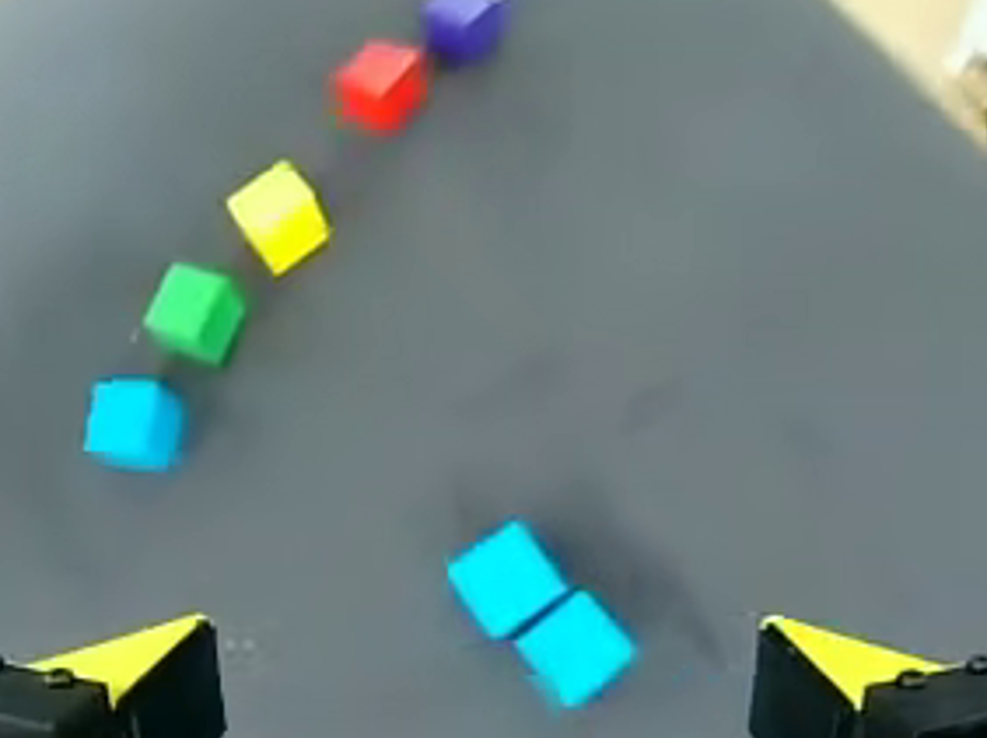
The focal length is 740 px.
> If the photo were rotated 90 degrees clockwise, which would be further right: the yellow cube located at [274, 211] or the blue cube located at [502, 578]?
The yellow cube
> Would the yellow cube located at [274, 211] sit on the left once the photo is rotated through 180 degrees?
No
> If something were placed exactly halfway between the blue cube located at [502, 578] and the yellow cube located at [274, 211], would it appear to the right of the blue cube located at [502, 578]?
No
